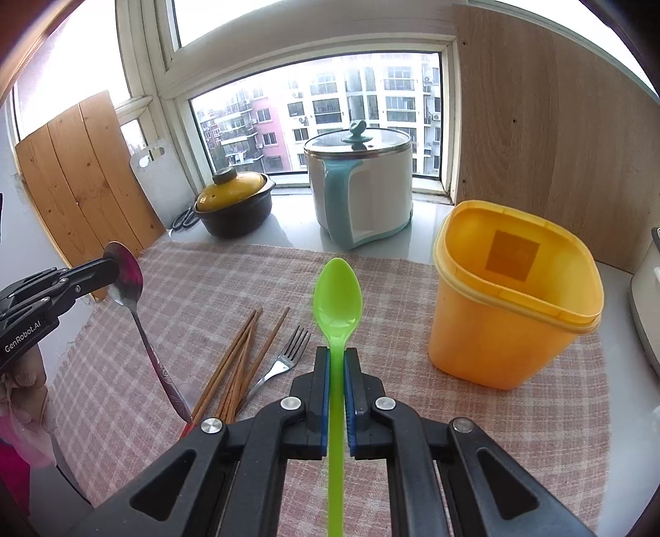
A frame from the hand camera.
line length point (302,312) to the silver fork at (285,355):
6.3 centimetres
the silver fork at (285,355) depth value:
28.0 centimetres
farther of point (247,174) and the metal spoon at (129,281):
Point (247,174)
